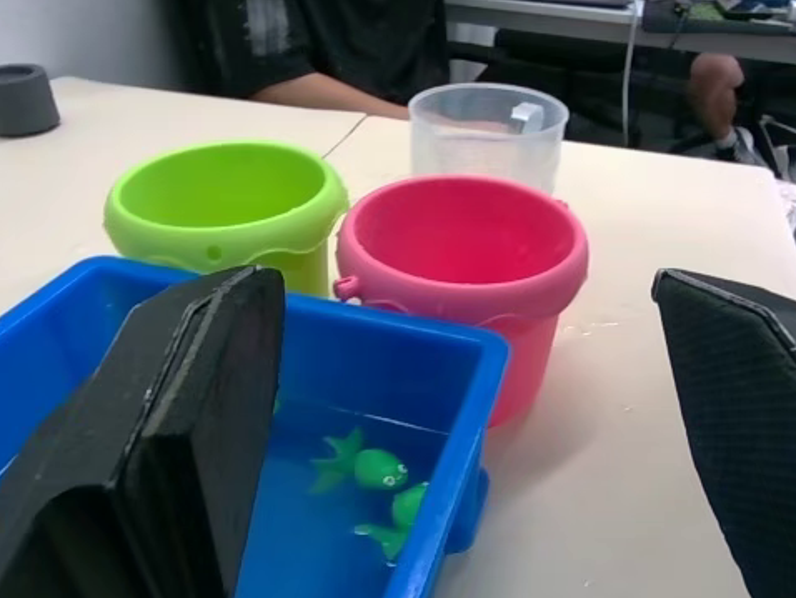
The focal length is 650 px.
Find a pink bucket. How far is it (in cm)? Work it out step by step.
Pixel: (458, 249)
Opposite edges: (377, 190), (554, 337)
Size in the image = √((554 − 377)² + (337 − 190)²) = 230 px
Actual size ≈ 11.5 cm
Depth = focal length × actual size ÷ size in the image = 650 × 11.5 ÷ 230 = 32.5 cm
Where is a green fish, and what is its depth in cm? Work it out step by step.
Pixel: (377, 468)
Opposite edges: (314, 461), (395, 457)
Size in the image = √((395 − 314)² + (461 − 457)²) = 81 px
Actual size ≈ 3.6 cm
Depth = focal length × actual size ÷ size in the image = 650 × 3.6 ÷ 81 = 28.9 cm
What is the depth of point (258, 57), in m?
0.904
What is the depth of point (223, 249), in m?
0.292
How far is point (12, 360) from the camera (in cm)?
26.4
